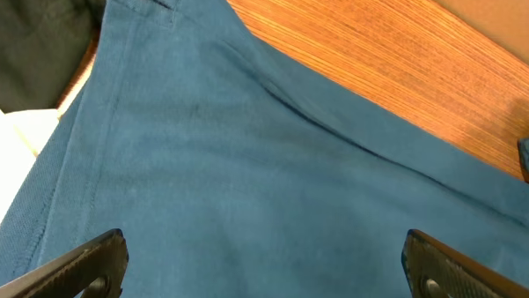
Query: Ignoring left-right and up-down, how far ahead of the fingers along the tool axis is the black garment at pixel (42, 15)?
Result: 12.4 cm
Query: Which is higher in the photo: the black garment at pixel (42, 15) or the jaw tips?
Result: the black garment at pixel (42, 15)
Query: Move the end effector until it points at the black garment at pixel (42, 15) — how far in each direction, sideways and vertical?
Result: 14.1 cm left, 6.6 cm up
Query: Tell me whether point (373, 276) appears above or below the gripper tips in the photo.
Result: below
